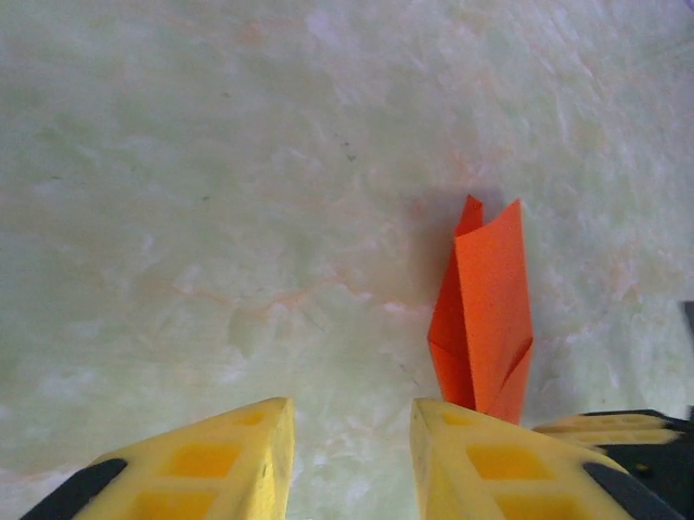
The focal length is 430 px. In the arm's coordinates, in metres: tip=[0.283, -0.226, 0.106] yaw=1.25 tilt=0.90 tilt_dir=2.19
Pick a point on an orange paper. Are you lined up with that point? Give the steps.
Orange paper: pixel (480, 330)
Spot straight below the gripper: (214, 365)
Error right in the picture ~ 0.134 m
Error up in the picture ~ 0.016 m
Picture right, in the arm's axes = (cos(yaw), sin(yaw)) = (cos(1.25), sin(1.25)) = (0.315, 0.949)
Picture up, in the arm's axes = (-sin(yaw), cos(yaw)) = (-0.949, 0.315)
Move = error right * picture right + error up * picture up = 0.134 * (0.315, 0.949) + 0.016 * (-0.949, 0.315) = (0.027, 0.132) m
Target = tip + move = (0.283, -0.226) + (0.027, 0.132) = (0.310, -0.094) m
Distance to move = sqrt(0.027**2 + 0.132**2) = 0.135 m
Lined up (within 0.02 m)? 0.135 >= 0.02, so no
